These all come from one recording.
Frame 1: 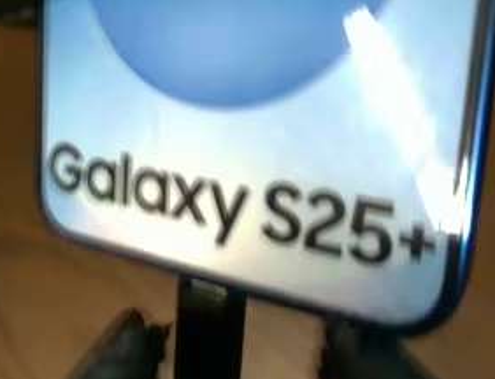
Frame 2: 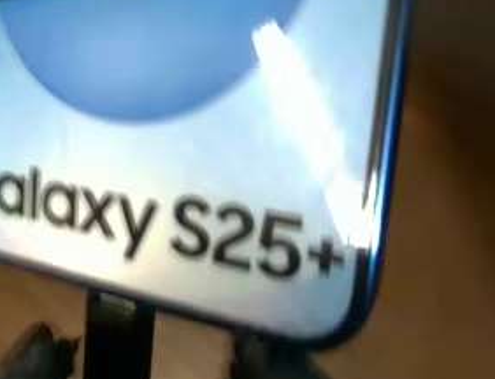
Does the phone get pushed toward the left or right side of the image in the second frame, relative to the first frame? left
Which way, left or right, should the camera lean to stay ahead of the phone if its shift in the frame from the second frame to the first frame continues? right
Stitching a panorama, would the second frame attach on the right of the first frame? yes
